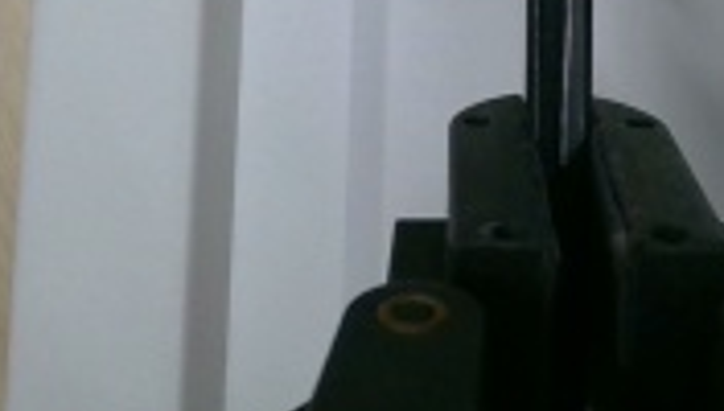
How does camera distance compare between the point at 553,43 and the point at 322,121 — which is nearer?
the point at 553,43

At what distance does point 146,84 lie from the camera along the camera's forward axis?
0.142m

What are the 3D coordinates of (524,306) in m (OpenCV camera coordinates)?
(0.014, 0.008, 0.074)

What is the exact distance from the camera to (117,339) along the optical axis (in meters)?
0.141

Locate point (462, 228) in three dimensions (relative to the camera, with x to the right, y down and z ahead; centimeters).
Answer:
(0.9, 0.2, 7.6)

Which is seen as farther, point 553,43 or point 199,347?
point 199,347

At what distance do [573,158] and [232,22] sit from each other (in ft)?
0.239

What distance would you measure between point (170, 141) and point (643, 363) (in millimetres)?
89

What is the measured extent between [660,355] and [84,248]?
0.321 ft

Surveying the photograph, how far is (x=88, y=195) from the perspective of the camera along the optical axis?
14.4cm

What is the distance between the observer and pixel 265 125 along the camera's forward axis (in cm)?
14.2

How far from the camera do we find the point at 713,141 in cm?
11.9

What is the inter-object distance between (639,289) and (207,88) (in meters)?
0.087

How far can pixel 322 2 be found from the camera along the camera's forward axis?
0.454ft

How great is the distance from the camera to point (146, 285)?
141 mm

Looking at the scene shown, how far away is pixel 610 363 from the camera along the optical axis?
0.247 ft

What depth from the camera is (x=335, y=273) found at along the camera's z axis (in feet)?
0.457

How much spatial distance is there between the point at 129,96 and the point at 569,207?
81mm

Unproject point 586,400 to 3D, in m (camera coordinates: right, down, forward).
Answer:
(0.021, 0.018, 0.082)
